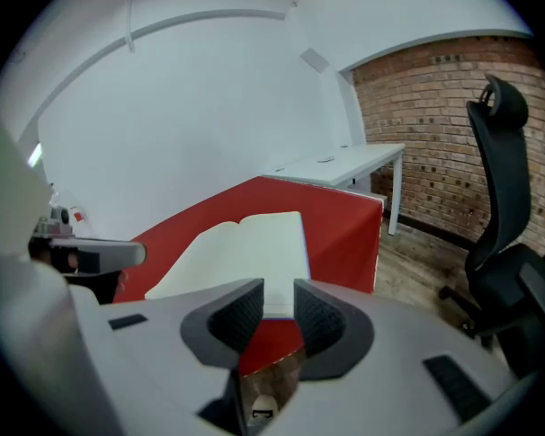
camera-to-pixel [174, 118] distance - 59 cm
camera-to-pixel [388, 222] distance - 114 cm
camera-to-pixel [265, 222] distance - 28 cm
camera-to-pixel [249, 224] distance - 30 cm
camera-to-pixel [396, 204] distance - 85 cm
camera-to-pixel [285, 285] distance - 15 cm
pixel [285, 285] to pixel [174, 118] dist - 99 cm
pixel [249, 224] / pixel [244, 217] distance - 10 cm
